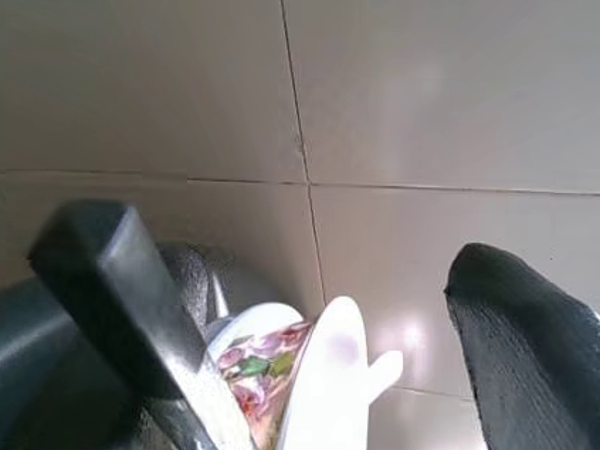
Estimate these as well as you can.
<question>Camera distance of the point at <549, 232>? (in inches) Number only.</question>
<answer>13.1</answer>
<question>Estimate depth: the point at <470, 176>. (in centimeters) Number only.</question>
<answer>31.9</answer>
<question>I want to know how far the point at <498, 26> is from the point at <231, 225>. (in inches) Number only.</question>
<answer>8.4</answer>
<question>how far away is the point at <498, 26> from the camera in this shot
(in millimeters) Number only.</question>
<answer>259</answer>
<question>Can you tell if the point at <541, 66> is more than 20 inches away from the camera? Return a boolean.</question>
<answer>false</answer>
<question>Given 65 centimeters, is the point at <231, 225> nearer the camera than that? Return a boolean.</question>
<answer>true</answer>
